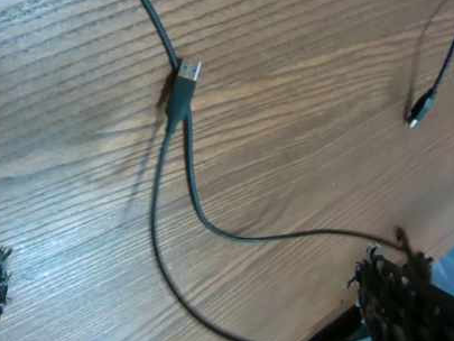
I need to know whether the small plug @ (x=423, y=107) is less than 560 millimetres from the hand's fingertips.
Answer: yes
